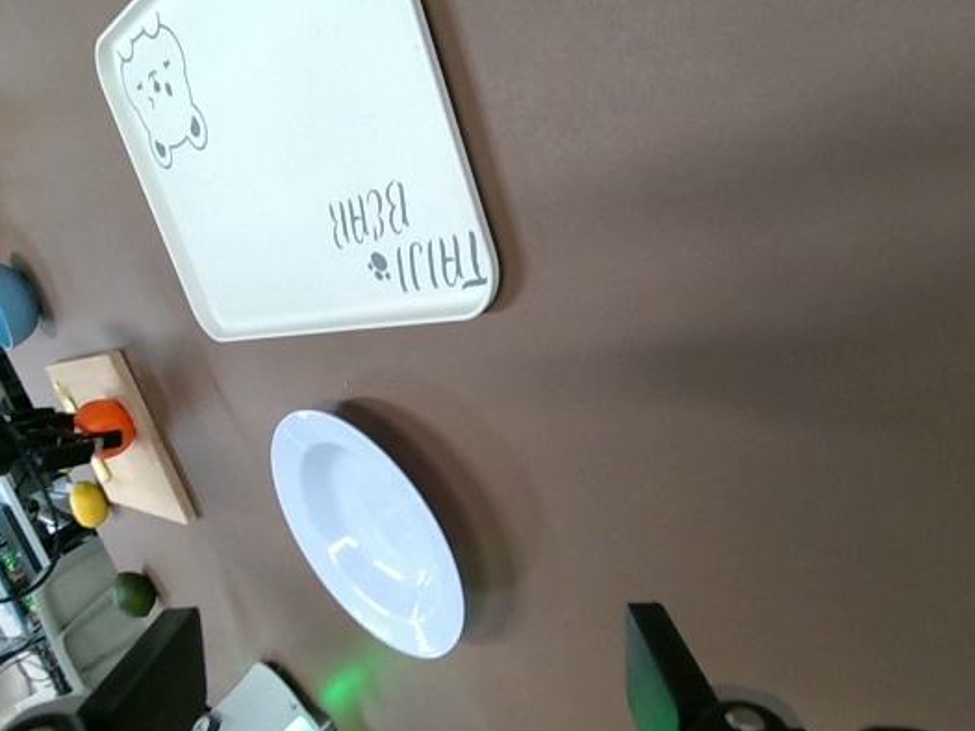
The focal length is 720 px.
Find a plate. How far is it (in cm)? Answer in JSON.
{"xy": [362, 525], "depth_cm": 60.6}
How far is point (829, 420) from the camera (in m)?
0.30
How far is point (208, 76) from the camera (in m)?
0.51
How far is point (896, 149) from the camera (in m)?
0.24
